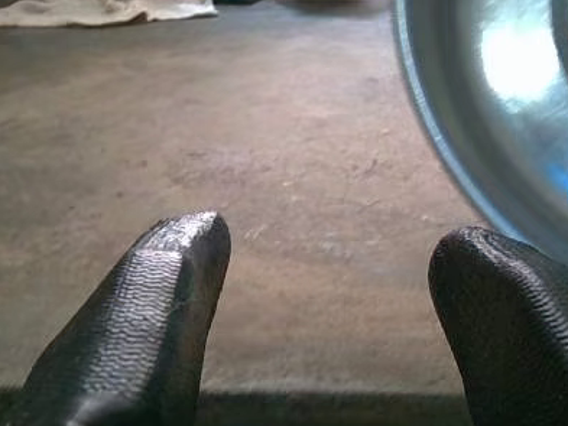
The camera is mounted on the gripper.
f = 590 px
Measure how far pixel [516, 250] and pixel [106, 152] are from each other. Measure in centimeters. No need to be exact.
approximately 22cm
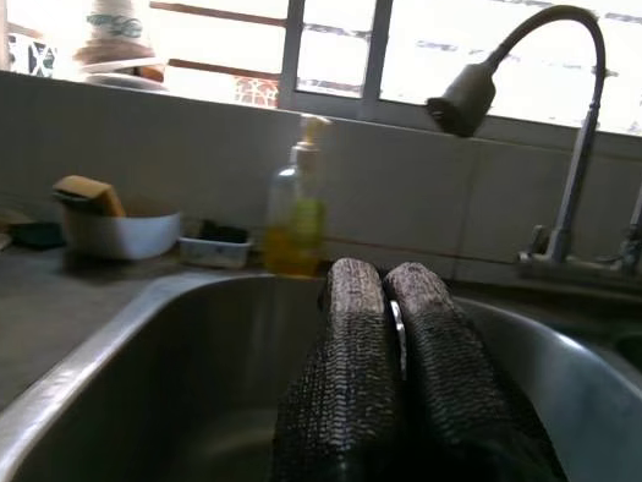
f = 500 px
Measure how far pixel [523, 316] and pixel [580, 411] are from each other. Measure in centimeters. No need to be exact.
approximately 12cm
